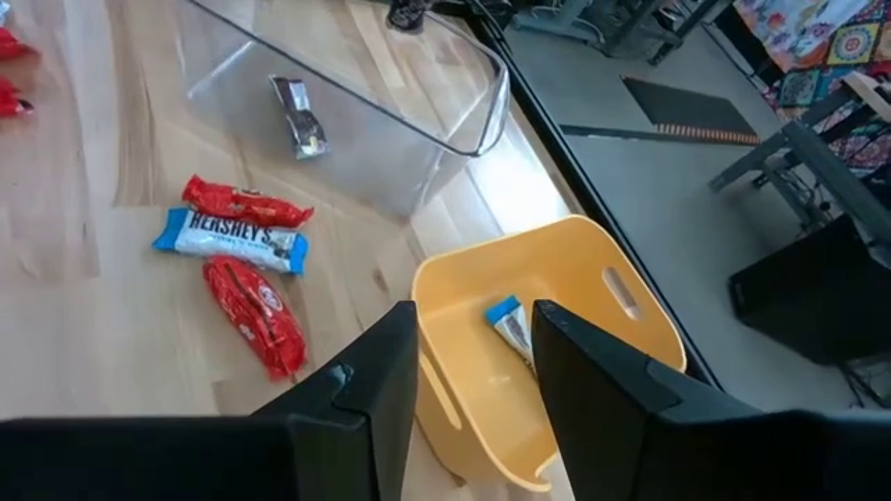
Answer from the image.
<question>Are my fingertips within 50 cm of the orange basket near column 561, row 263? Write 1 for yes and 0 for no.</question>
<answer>1</answer>
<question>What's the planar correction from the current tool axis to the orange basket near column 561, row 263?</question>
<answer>right: 9.2 cm, then down: 9.6 cm</answer>
